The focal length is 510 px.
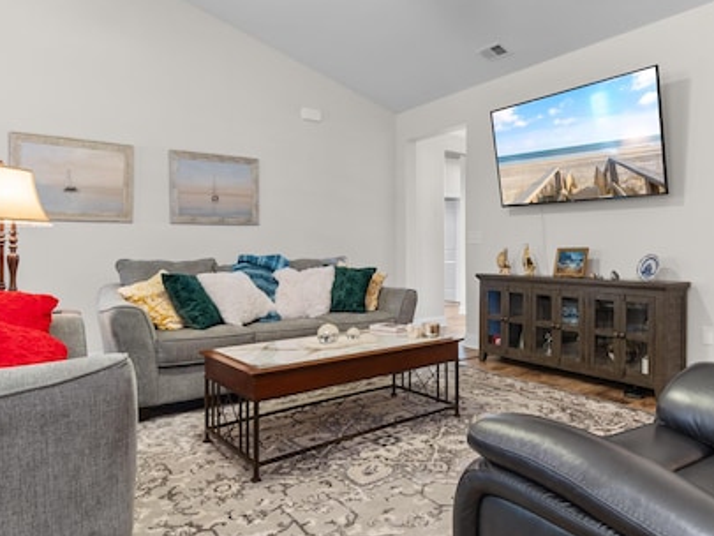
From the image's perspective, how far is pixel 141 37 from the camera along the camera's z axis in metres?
4.45

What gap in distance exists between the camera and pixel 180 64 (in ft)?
15.1

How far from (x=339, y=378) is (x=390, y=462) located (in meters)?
0.43

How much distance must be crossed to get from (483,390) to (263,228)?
8.79ft

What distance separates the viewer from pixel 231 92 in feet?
15.9

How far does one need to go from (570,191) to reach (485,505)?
322 cm

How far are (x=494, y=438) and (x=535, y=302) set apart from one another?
122 inches

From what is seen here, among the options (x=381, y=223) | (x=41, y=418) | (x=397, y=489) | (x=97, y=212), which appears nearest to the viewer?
(x=41, y=418)

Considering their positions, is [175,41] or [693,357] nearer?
[693,357]

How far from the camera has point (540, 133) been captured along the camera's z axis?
383 centimetres

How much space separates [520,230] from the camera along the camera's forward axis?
4.30 m

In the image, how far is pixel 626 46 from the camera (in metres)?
3.34

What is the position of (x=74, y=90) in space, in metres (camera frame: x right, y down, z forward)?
(-2.16, -1.40, 4.26)

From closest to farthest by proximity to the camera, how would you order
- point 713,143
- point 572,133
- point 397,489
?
point 397,489
point 713,143
point 572,133

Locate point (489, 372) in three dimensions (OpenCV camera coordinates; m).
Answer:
(1.05, 0.81, 3.88)

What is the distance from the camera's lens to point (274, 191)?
506 cm

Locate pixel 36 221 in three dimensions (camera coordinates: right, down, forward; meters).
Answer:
(-1.56, -0.24, 2.77)

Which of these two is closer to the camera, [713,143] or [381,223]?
[713,143]

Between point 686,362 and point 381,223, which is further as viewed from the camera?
point 381,223

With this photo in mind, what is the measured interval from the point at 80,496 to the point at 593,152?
11.3ft

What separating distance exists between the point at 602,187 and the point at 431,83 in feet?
7.03

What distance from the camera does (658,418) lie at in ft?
4.80

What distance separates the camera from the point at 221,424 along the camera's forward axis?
2.70 metres
